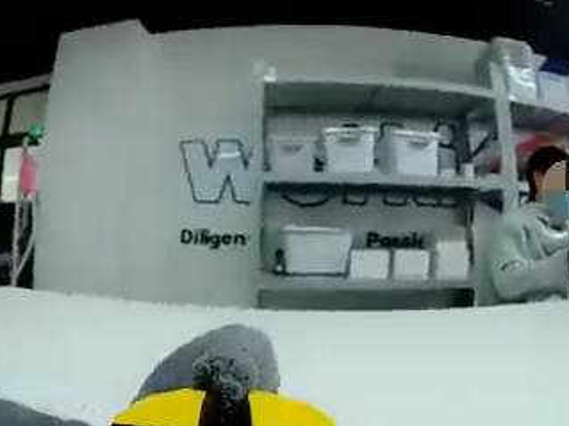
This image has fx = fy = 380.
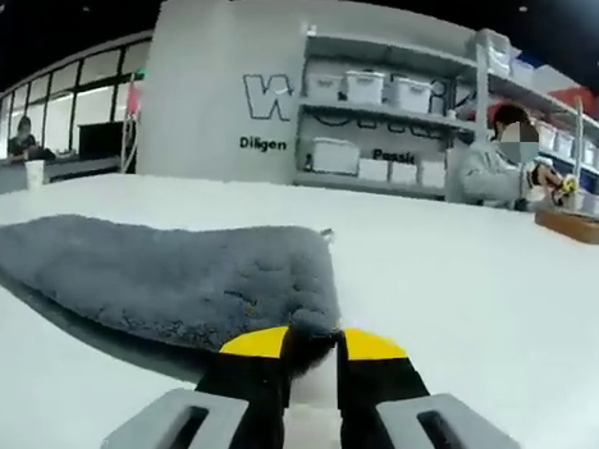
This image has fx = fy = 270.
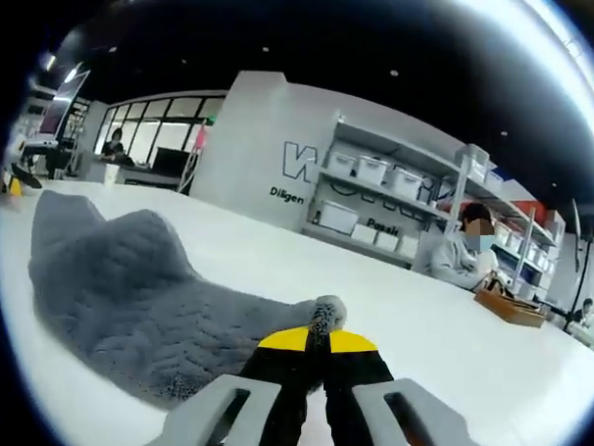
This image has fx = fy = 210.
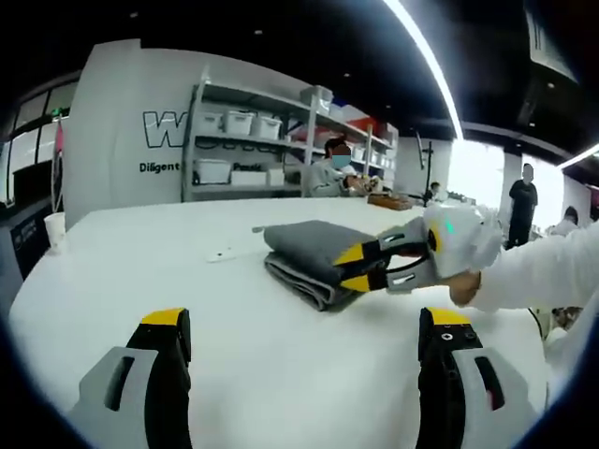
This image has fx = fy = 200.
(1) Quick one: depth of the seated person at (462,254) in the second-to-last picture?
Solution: 0.95 metres
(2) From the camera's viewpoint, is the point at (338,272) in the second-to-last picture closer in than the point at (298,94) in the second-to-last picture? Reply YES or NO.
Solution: YES
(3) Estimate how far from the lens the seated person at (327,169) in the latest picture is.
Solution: 1.72 metres
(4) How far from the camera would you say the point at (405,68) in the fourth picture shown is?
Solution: 2.10 metres
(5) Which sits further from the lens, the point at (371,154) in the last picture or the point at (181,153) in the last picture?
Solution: the point at (371,154) in the last picture
